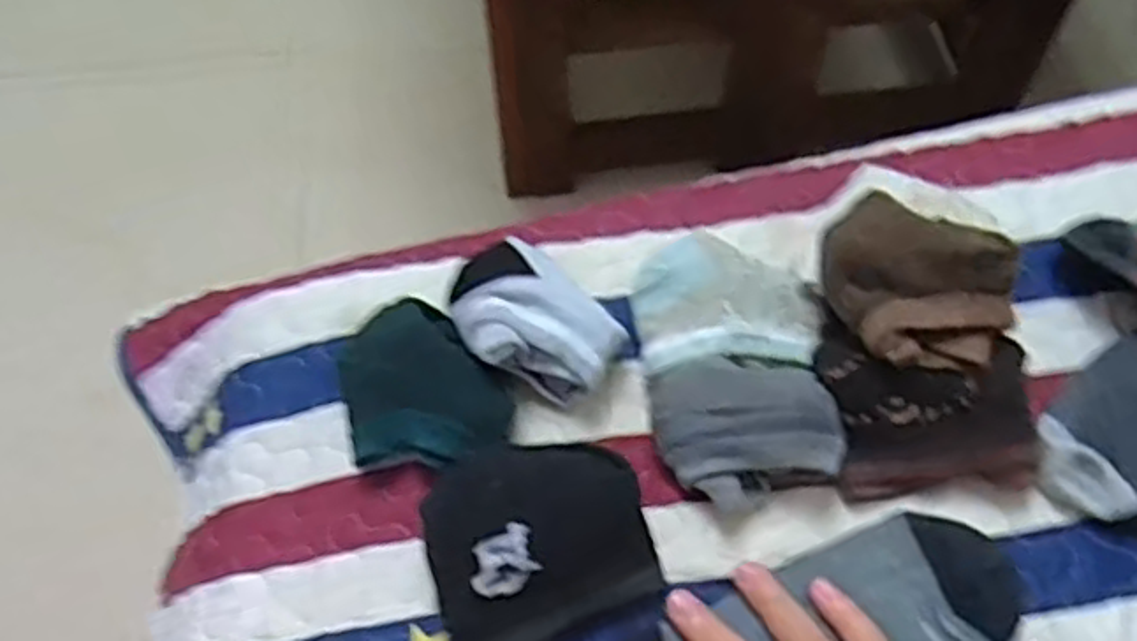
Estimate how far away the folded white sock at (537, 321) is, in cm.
47.3
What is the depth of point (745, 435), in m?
0.433
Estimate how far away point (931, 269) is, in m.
0.413
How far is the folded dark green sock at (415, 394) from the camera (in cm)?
46.1
